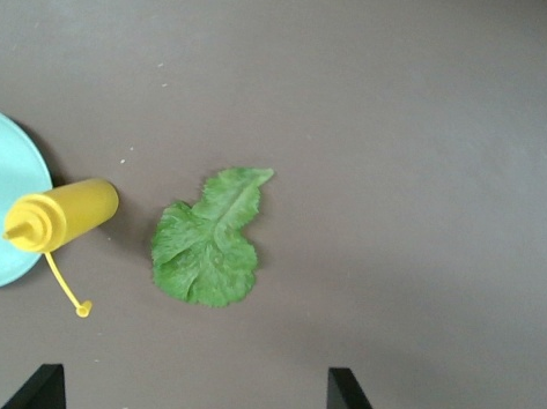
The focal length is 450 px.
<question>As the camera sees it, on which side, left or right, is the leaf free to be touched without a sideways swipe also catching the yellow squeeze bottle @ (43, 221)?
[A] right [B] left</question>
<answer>A</answer>
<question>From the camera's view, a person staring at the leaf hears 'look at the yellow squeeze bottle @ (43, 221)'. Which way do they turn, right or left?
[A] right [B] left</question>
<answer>B</answer>
